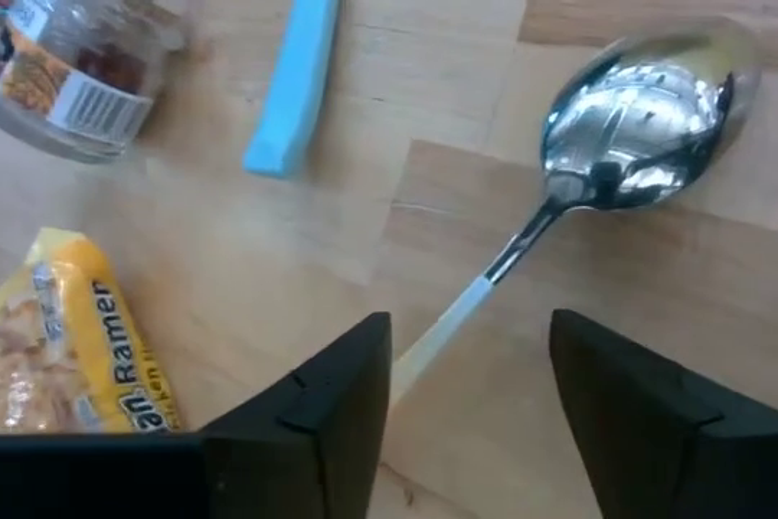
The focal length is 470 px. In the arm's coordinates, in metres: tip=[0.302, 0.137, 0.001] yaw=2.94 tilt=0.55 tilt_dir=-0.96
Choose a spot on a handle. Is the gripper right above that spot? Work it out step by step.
Handle: at (460, 312)
Where the gripper would land: (495, 328)
Gap right in the image ≈ -0.008 m
Gap up in the image ≈ 0.004 m
Image right, in the arm's axes = (cos(yaw), sin(yaw)) = (cos(2.94), sin(2.94)) = (-0.980, 0.200)
Image up, in the arm's axes = (-sin(yaw), cos(yaw)) = (-0.200, -0.980)
Move = gap right × image right + gap up × image up = -0.008 × (-0.980, 0.200) + 0.004 × (-0.200, -0.980) = (0.007, -0.006) m
Goal = tip + move = (0.302, 0.137) + (0.007, -0.006) = (0.309, 0.131) m
Length of the move = √(0.007² + (-0.006)²) = 0.009 m
Lined up (within 0.02 m)? 0.009 < 0.02, so yes
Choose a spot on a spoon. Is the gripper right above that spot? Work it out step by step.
Spoon: at (633, 117)
Where the gripper would land: (495, 328)
Gap right in the image ≈ 0.032 m
Gap up in the image ≈ 0.047 m
Image right, in the arm's axes = (cos(yaw), sin(yaw)) = (cos(2.94), sin(2.94)) = (-0.980, 0.200)
Image up, in the arm's axes = (-sin(yaw), cos(yaw)) = (-0.200, -0.980)
Move = gap right × image right + gap up × image up = 0.032 × (-0.980, 0.200) + 0.047 × (-0.200, -0.980) = (-0.041, -0.040) m
Goal = tip + move = (0.302, 0.137) + (-0.041, -0.040) = (0.261, 0.097) m
Length of the move = √((-0.041)² + (-0.040)²) = 0.057 m
Lined up (within 0.02 m)? 0.057 ≥ 0.02, so no
